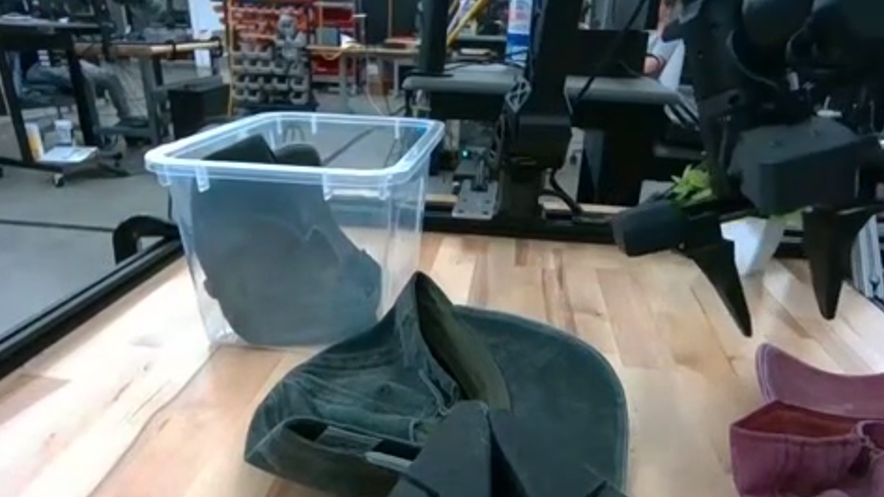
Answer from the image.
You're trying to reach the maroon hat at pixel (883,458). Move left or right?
right
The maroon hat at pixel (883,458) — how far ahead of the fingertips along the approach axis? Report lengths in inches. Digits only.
7.6
